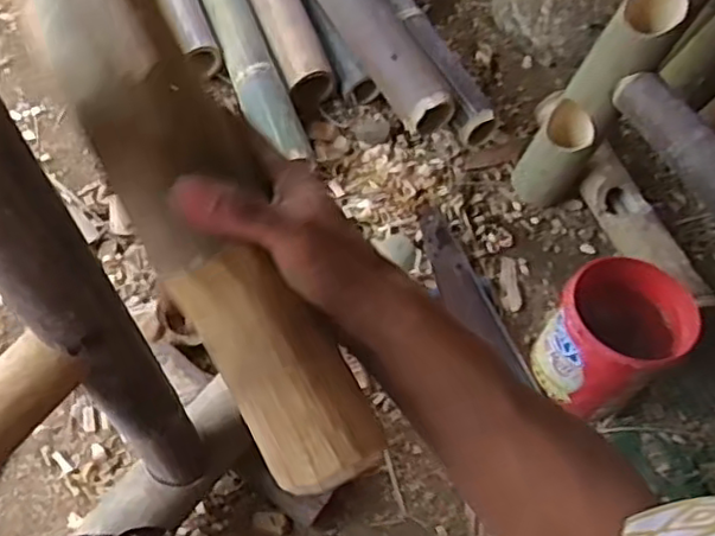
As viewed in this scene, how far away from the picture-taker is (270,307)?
1.158 feet

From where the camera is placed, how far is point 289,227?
13.67 inches

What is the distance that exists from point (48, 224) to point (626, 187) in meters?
0.903

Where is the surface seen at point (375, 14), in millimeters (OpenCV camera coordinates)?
(20, -353, 1104)

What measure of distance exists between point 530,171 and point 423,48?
0.763 feet

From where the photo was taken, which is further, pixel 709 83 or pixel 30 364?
pixel 709 83

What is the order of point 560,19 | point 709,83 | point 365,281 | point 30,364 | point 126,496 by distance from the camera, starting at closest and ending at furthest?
1. point 365,281
2. point 30,364
3. point 126,496
4. point 709,83
5. point 560,19

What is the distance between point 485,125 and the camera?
3.520ft

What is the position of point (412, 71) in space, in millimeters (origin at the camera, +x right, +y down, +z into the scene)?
(69, -262, 1056)

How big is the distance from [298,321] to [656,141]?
707mm

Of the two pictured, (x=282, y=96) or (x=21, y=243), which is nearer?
(x=21, y=243)

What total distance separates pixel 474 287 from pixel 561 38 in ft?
1.583

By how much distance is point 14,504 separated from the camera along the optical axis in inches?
30.78

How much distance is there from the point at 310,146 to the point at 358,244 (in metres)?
0.736

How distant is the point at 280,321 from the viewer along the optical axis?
353 millimetres

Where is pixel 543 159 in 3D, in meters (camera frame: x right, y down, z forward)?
(0.248, -0.143, 1.073)

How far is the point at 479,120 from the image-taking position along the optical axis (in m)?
1.076

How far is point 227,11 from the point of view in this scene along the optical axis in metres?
1.174

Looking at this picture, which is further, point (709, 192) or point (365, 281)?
point (709, 192)

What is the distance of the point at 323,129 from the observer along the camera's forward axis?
3.651 feet

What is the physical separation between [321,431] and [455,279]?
68.0 centimetres

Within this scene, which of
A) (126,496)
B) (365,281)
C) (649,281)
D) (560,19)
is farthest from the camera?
(560,19)

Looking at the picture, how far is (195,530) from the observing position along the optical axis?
800mm
